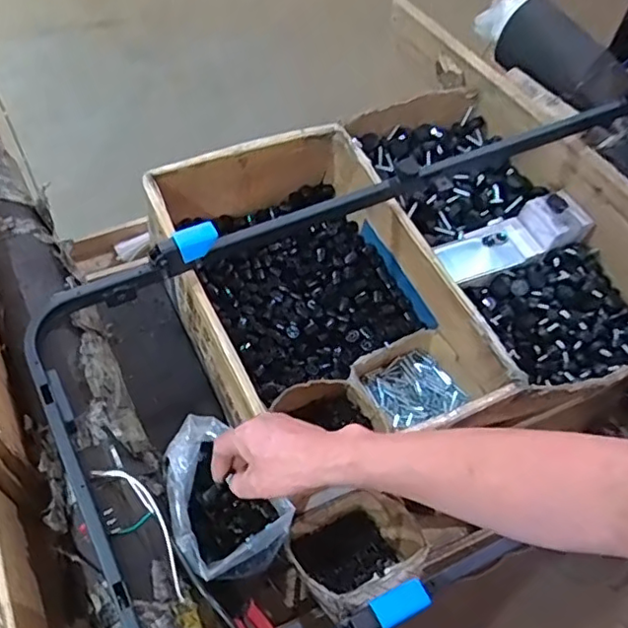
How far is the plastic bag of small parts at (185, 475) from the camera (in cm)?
72.4
